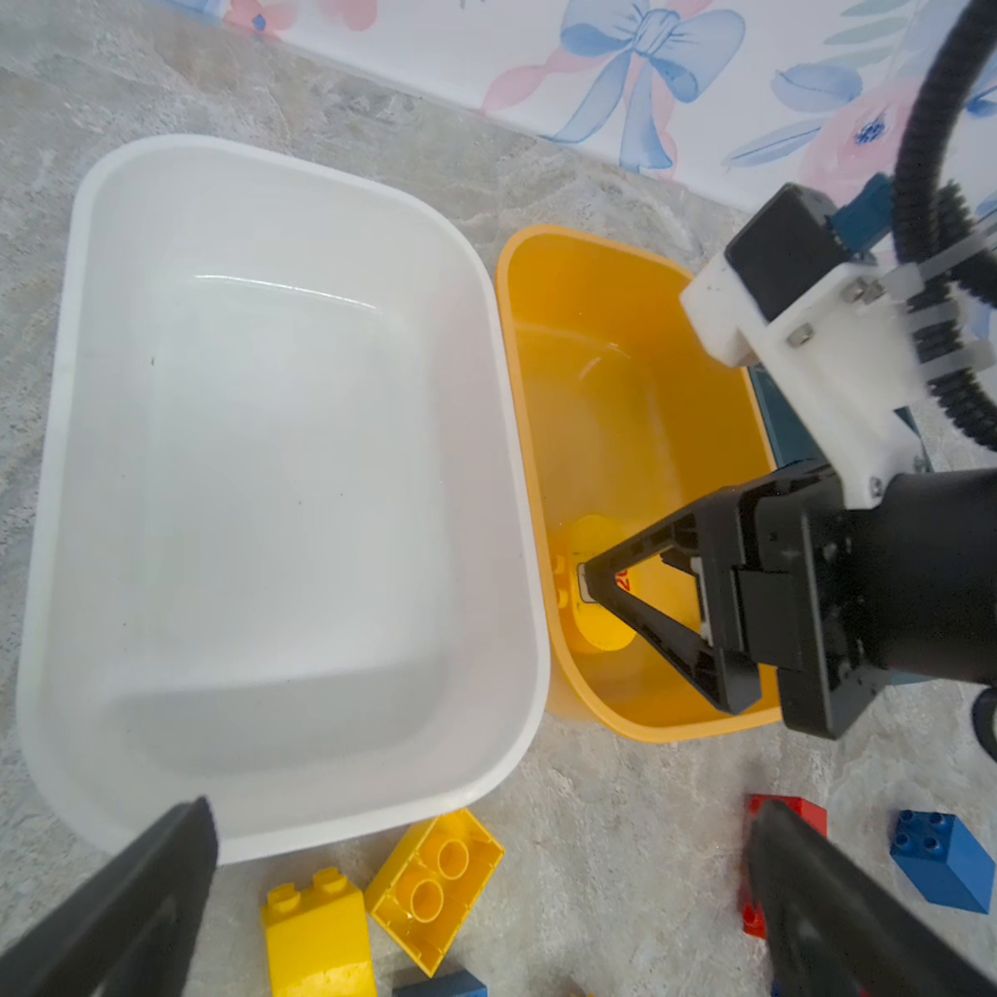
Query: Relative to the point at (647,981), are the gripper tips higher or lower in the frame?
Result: higher
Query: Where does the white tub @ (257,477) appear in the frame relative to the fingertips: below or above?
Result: above
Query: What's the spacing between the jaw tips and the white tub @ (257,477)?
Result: 19.8 centimetres
